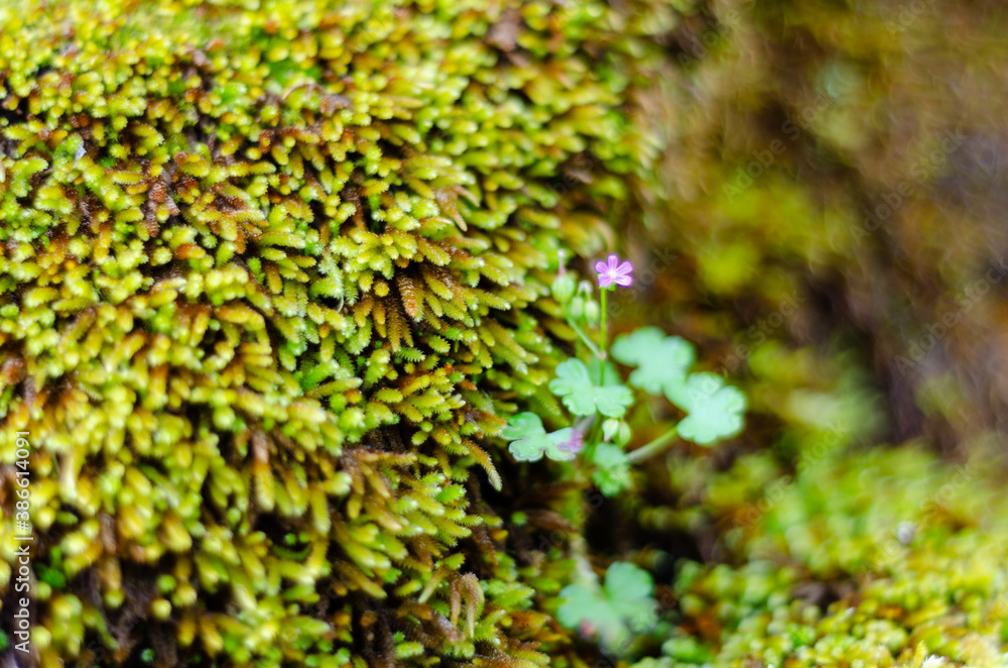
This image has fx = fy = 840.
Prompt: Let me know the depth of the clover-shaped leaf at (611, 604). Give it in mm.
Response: 199

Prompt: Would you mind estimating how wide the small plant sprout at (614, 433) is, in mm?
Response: 56

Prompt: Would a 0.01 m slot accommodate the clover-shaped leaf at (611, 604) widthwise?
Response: No

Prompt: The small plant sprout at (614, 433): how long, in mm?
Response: 92

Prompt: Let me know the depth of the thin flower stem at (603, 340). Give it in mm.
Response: 194

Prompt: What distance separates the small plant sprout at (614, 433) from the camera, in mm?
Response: 192

